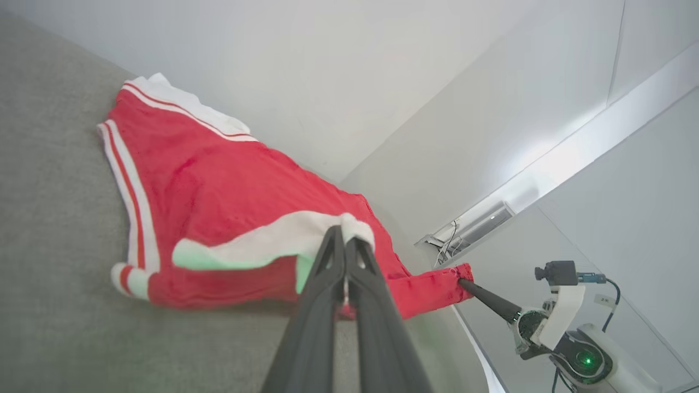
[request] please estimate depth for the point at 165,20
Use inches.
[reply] around 15.4 inches
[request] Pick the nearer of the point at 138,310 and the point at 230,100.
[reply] the point at 138,310
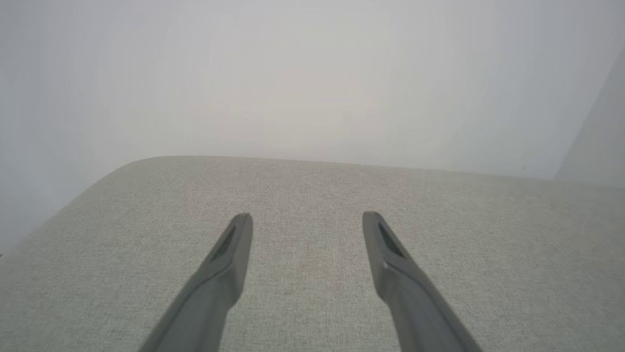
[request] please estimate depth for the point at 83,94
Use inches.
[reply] around 22.6 inches
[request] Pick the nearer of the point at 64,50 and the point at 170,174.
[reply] the point at 170,174
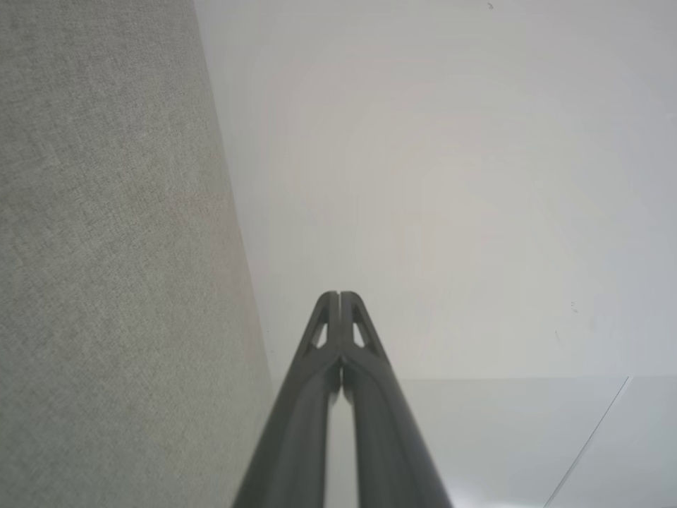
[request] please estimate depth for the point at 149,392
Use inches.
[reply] around 8.0 inches
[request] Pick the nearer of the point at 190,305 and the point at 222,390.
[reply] the point at 190,305
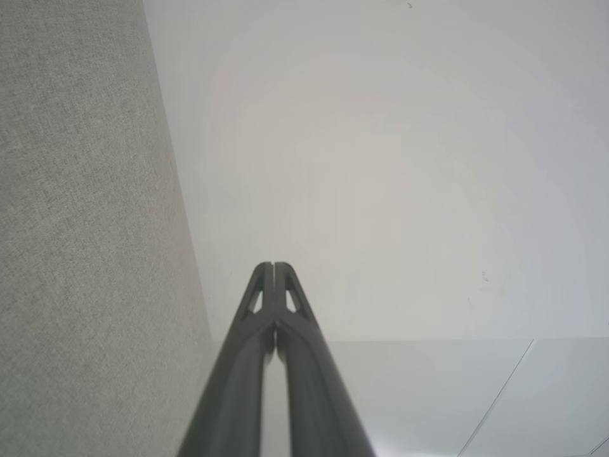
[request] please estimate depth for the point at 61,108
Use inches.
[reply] around 6.3 inches
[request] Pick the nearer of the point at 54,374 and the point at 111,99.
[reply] the point at 54,374
